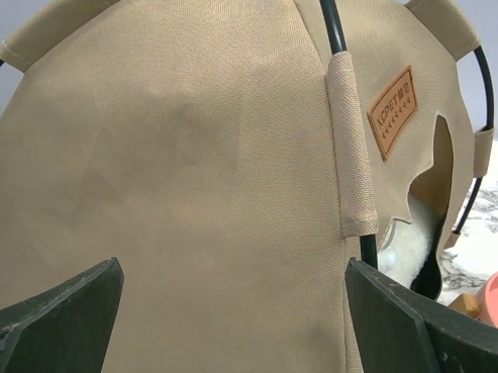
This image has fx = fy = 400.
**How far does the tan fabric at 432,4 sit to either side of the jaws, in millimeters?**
For the tan fabric at 432,4: 123 millimeters to the right.

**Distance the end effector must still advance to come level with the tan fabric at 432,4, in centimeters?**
Still 19 centimeters.

